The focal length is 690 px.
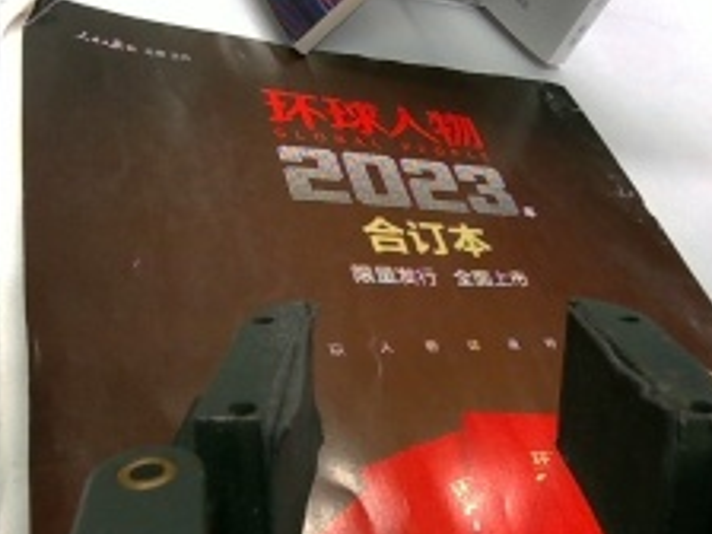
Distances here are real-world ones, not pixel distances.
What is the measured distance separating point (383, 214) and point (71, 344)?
0.313 ft

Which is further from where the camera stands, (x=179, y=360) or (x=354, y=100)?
(x=354, y=100)

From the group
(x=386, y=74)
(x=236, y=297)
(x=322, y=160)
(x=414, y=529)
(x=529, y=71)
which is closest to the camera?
(x=414, y=529)

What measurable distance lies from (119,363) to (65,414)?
0.60 inches

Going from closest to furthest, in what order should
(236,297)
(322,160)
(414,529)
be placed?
(414,529)
(236,297)
(322,160)

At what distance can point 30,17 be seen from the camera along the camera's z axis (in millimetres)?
207

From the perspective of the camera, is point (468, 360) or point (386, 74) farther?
point (386, 74)

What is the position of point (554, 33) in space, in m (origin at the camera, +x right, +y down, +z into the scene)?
(0.087, -0.102, 0.304)

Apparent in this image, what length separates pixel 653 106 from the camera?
33.1cm

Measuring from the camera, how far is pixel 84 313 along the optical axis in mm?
147

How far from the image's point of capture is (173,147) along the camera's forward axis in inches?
7.53

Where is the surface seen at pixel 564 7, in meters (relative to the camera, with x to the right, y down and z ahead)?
(0.090, -0.111, 0.299)

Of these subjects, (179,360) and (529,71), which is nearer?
(179,360)

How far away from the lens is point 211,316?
0.518ft

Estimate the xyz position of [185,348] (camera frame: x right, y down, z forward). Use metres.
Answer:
(-0.037, 0.018, 0.150)

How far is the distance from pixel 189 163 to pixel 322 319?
0.192ft

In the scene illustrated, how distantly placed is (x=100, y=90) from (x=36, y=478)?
115 mm

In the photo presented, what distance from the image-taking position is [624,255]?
0.232 m

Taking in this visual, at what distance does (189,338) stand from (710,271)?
0.195 meters

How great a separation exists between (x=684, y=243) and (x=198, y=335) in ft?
0.632

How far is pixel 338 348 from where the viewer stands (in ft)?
0.539

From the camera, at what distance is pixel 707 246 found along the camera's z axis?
0.262 m

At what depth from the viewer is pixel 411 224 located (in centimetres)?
20.5
